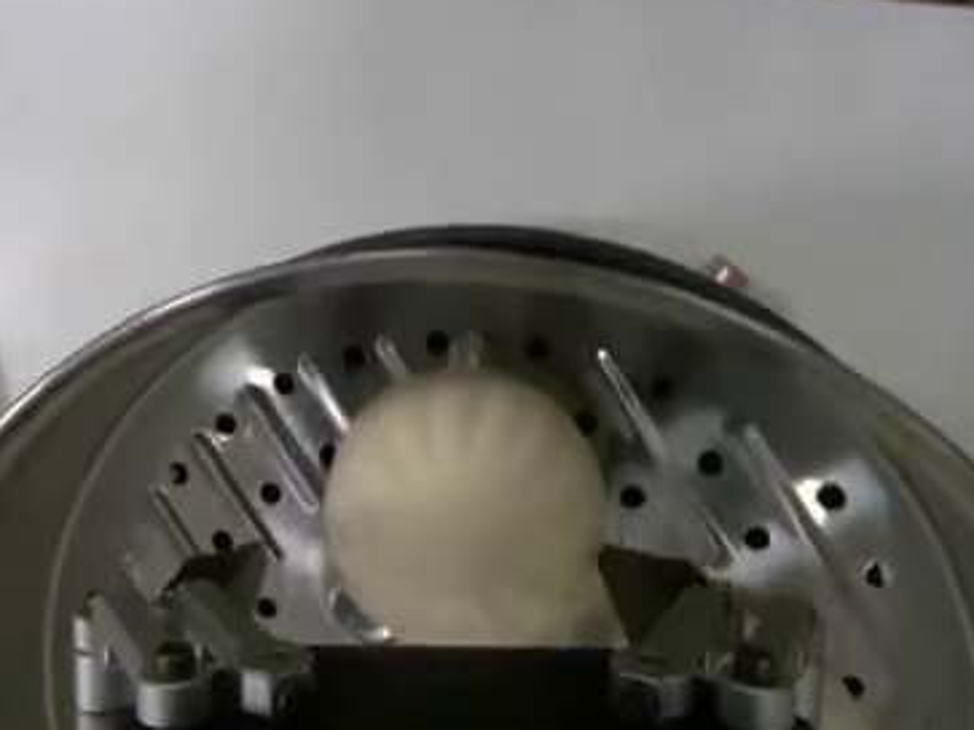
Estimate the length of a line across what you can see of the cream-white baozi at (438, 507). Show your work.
Real span ≈ 7.7 cm
Edges: (326, 507), (607, 507)
Span in pixels = 607 - 326 = 281 px
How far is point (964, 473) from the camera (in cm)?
16.2
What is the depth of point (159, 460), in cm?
27.1
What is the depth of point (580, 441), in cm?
23.5
